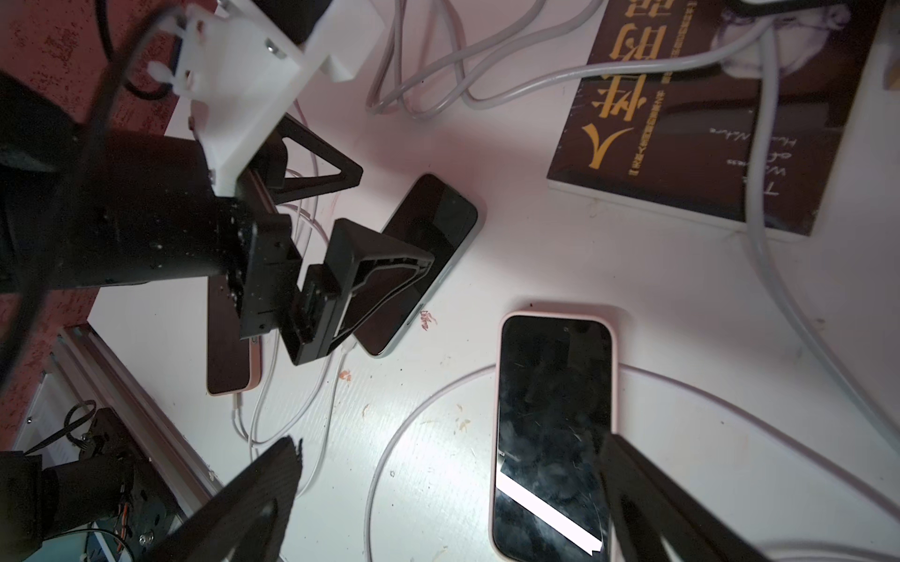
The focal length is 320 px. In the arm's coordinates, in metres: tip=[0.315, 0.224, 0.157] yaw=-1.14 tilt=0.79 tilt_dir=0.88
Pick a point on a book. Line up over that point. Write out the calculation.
Book: pixel (657, 133)
Going straight down, the gripper lands at: (523, 401)
Offset right in the picture ≈ 0.096 m
Offset up in the picture ≈ 0.161 m
Picture right, in the arm's axes = (cos(yaw), sin(yaw)) = (cos(-1.14), sin(-1.14)) = (0.418, -0.909)
Picture up, in the arm's axes = (-sin(yaw), cos(yaw)) = (0.909, 0.418)
Move = offset right · picture right + offset up · picture up = 0.096 · (0.418, -0.909) + 0.161 · (0.909, 0.418) = (0.186, -0.020) m
Target = tip + move = (0.315, 0.224) + (0.186, -0.020) = (0.501, 0.204) m
Distance to move = √(0.186² + (-0.020)²) = 0.187 m
Already lined up (within 0.02 m)? 0.187 ≥ 0.02, so no
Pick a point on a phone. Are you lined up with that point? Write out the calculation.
Phone: pixel (558, 361)
Going straight down, the gripper lands at: (523, 401)
Offset right in the picture ≈ 0.023 m
Offset up in the picture ≈ 0.024 m
Picture right, in the arm's axes = (cos(yaw), sin(yaw)) = (cos(-1.14), sin(-1.14)) = (0.418, -0.909)
Picture up, in the arm's axes = (-sin(yaw), cos(yaw)) = (0.909, 0.418)
Move = offset right · picture right + offset up · picture up = 0.023 · (0.418, -0.909) + 0.024 · (0.909, 0.418) = (0.031, -0.011) m
Target = tip + move = (0.315, 0.224) + (0.031, -0.011) = (0.346, 0.213) m
Distance to move = √(0.031² + (-0.011)²) = 0.033 m
Lined up (within 0.02 m)? 0.033 ≥ 0.02, so no
